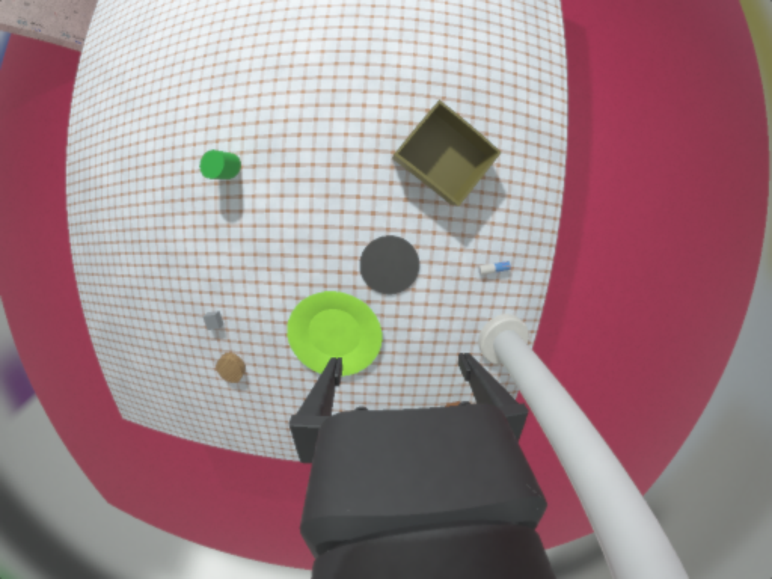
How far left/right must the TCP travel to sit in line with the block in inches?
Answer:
Left: 11.4 inches.
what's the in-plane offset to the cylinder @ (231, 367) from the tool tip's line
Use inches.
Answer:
Left: 10.8 inches / down: 7.8 inches.
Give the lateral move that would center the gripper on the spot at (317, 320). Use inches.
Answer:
Left: 4.3 inches.
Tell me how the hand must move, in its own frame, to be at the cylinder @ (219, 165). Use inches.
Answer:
Left: 8.8 inches / up: 5.3 inches / forward: 9.5 inches.
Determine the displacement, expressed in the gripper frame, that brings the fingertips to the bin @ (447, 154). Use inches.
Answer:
Right: 3.4 inches / up: 5.6 inches / forward: 11.7 inches.
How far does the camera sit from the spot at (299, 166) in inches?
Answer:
15.4 inches.
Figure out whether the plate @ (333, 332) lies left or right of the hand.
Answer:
Left.
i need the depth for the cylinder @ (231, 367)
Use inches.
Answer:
18.6 inches.
